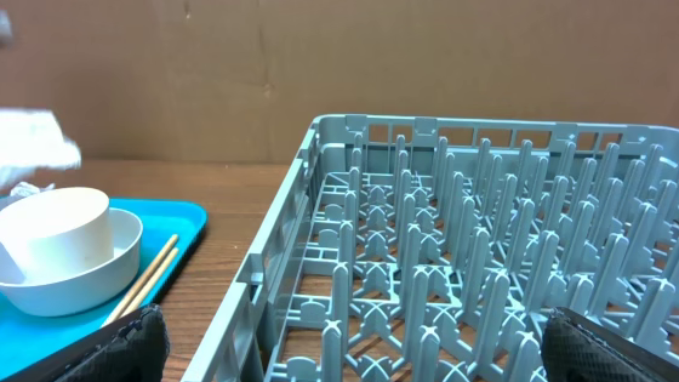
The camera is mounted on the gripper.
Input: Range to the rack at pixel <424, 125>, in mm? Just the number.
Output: 531
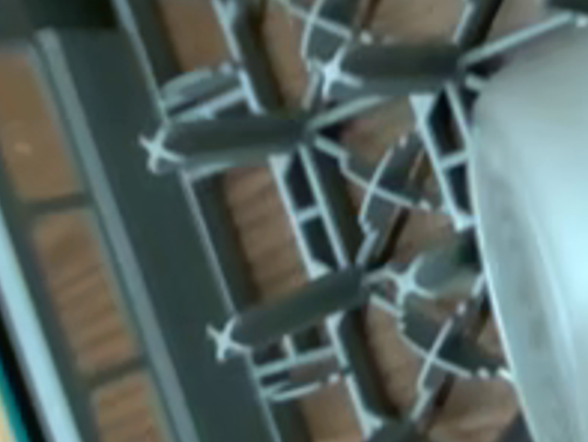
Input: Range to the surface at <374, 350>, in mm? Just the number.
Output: 318
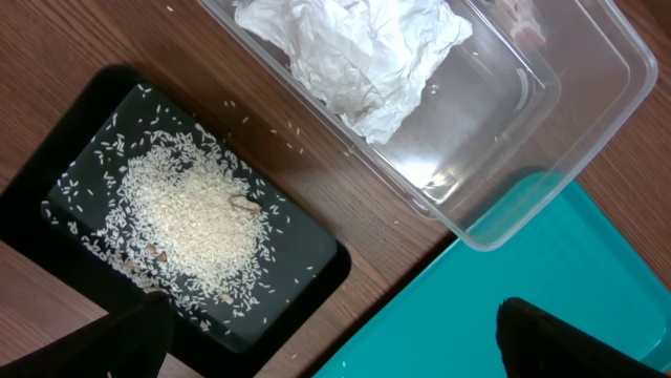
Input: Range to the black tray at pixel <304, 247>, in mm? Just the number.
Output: 349
